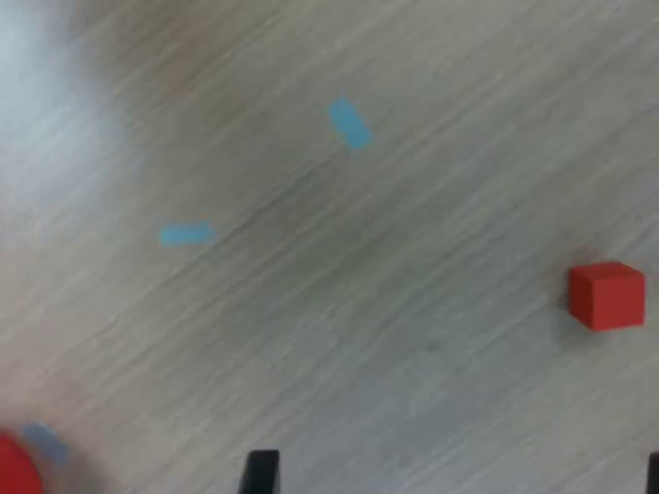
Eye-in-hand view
[request] distance from camera to the spot at pixel 585,227? Answer in inches.
[reply] 12.5 in
[request] What is the distance between the camera and the spot at pixel 172,248? Answer in inches.
[reply] 11.9 in
[request] The spot at pixel 569,295 is how far from the spot at pixel 585,227? Answer in inches.
[reply] 1.4 in
[request] the camera and the spot at pixel 569,295 less than 6 in apart? True or false?
[reply] false
[request] Give me the depth of the spot at pixel 368,68. Answer in inches.
[reply] 11.4 in
